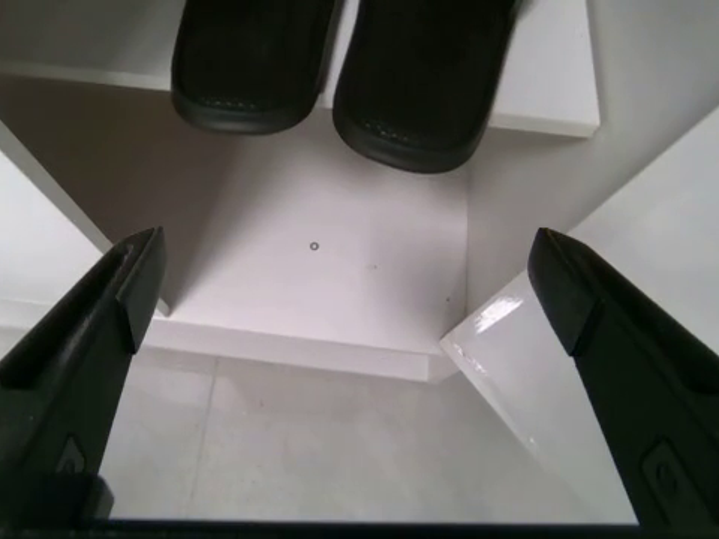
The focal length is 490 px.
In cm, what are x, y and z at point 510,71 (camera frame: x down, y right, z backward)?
(-8.7, 6.5, -21.9)

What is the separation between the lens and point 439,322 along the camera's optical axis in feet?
1.287

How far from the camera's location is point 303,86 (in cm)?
20.8

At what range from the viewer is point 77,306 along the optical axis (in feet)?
0.287

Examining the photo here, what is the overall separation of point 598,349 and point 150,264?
9.8cm

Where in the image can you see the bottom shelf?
(321, 256)

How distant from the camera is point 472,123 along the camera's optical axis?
20.4 centimetres

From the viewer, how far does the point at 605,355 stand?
99 millimetres

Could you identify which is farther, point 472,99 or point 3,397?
point 472,99

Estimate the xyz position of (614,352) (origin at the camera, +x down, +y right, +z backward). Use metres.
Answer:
(0.016, 0.047, -0.095)

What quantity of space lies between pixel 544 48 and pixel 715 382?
187 mm

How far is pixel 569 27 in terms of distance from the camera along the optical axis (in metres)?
0.230

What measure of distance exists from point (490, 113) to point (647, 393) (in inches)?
6.00

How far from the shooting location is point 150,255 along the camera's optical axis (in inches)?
4.37

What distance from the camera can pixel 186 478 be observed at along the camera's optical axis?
0.463 metres

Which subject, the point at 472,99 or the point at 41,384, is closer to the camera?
the point at 41,384

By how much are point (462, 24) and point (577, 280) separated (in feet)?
0.503

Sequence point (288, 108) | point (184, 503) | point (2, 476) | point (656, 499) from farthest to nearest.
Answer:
1. point (184, 503)
2. point (288, 108)
3. point (656, 499)
4. point (2, 476)
